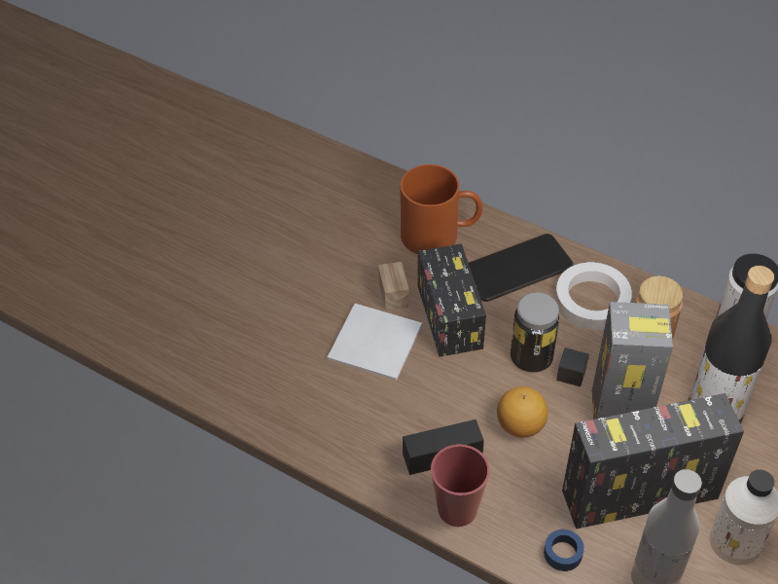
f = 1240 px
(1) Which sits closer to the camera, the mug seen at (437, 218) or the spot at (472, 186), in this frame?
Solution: That's the mug seen at (437, 218).
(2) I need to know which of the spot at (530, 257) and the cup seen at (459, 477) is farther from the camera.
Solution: The farther one is the spot at (530, 257).
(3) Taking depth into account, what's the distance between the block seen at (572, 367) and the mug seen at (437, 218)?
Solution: Just about 0.30m.
